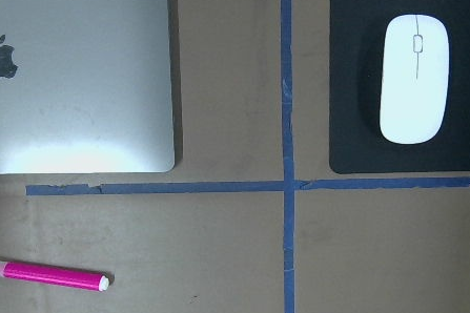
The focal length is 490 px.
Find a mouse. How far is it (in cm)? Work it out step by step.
Location: (415, 71)
Edge pixels: (410, 143), (419, 15)
Size in pixels = sqrt((419 - 410)^2 + (143 - 15)^2) = 128 px
Real size: about 11.1 cm
Depth = focal length * real size / size in pixels = 490 * 11.1 / 128 = 42.5 cm
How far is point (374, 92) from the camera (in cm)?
45.1
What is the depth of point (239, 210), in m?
0.470
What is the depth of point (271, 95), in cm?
45.0
